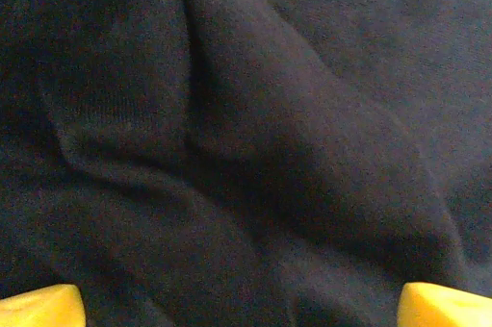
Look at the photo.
Q: Say the move that gets the fingers lined up with the black cloth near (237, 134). Answer in m. Answer in JSON. Positive means right and up.
A: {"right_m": -0.001, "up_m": 0.036}
Q: Measured only along the gripper's pointing direction, how far away from the fingertips is the black cloth? Answer in m. Answer in JSON.
A: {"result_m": 0.022}
